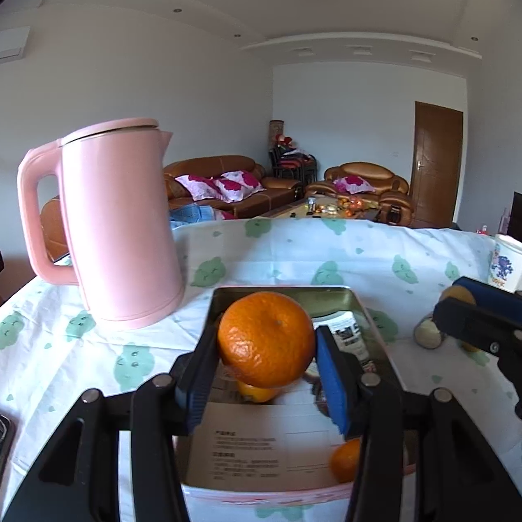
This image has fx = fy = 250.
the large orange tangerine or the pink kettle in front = the large orange tangerine
